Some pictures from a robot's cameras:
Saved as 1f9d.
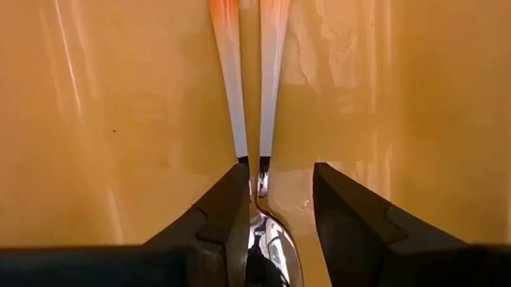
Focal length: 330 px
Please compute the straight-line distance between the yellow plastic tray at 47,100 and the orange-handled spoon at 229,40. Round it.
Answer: 6 cm
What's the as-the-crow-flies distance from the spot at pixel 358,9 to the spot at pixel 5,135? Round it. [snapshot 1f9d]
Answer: 11 cm
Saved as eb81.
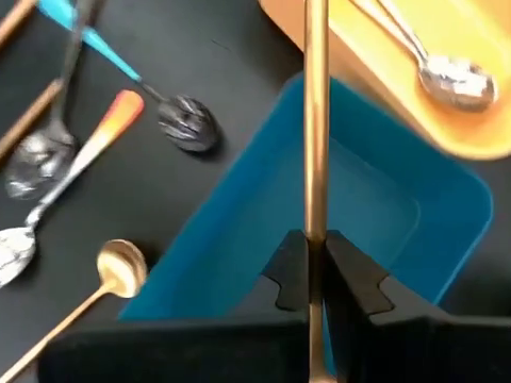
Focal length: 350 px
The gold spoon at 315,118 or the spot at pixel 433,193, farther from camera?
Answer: The spot at pixel 433,193
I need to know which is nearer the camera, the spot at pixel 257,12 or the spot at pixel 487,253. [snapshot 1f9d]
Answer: The spot at pixel 487,253
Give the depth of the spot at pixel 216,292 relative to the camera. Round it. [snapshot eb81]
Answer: 24 cm
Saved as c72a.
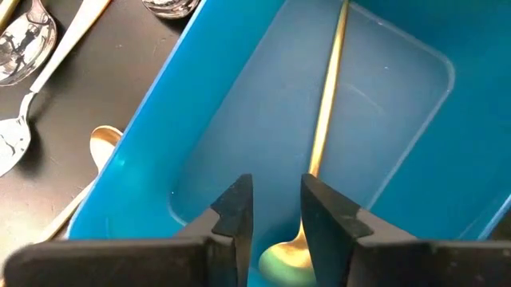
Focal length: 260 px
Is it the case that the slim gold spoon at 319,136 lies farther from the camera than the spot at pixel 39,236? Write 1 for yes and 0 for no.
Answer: 0
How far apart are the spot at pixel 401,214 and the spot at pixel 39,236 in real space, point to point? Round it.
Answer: 23 cm
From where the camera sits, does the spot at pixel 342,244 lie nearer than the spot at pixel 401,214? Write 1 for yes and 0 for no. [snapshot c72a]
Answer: 1
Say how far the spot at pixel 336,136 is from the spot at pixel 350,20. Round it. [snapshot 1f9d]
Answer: 4 cm
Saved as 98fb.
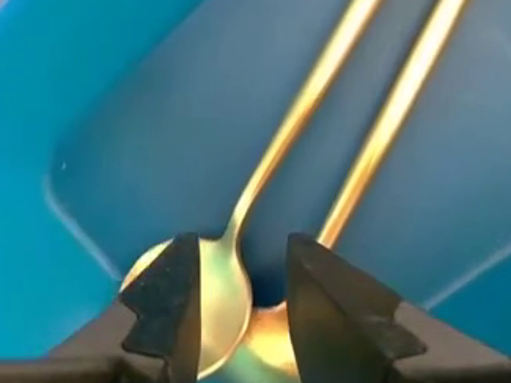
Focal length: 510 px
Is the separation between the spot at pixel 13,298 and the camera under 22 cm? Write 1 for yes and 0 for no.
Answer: 1
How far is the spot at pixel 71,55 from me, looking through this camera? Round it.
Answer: 11 cm
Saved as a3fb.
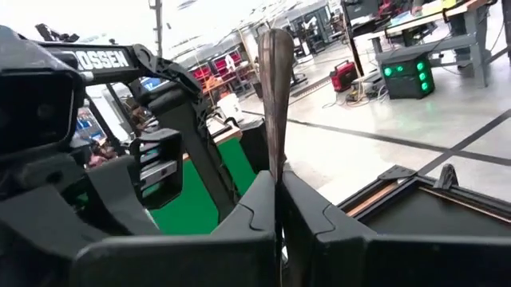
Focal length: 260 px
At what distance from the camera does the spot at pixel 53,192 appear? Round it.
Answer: 11 cm
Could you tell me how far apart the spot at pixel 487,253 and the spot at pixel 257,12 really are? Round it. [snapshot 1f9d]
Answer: 9 cm
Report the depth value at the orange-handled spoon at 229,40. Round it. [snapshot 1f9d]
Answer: 11 cm
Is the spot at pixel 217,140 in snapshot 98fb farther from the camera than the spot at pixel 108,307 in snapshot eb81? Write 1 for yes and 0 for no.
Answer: 0
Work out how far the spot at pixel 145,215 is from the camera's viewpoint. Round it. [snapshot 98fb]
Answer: 15 cm
